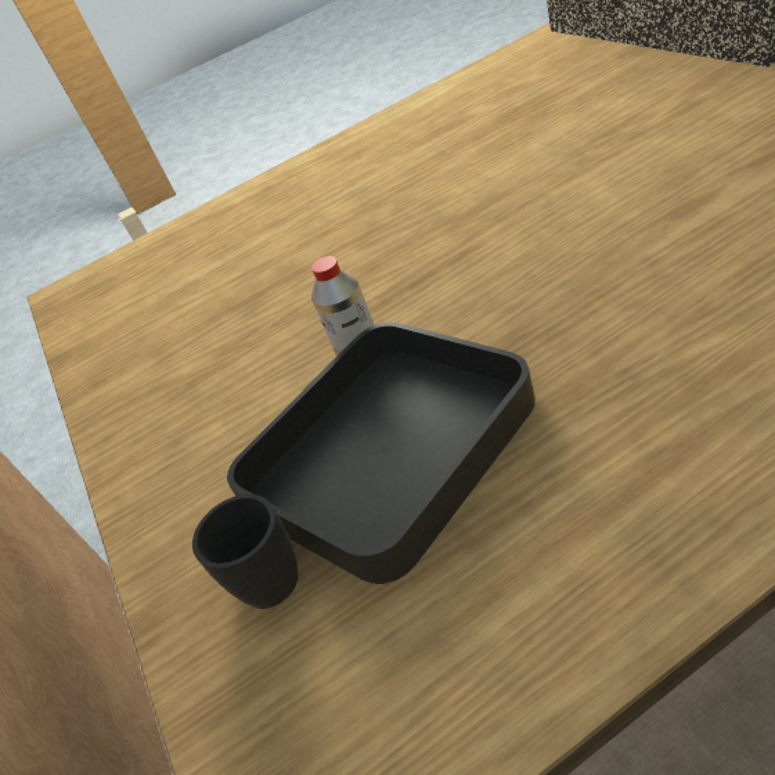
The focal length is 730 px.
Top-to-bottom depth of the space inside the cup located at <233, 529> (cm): 8
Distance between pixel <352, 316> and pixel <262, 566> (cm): 34
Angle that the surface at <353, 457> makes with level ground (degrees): 0
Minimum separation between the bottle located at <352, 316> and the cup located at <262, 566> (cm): 27
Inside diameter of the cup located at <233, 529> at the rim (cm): 7
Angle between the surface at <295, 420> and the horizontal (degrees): 90
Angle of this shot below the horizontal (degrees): 40
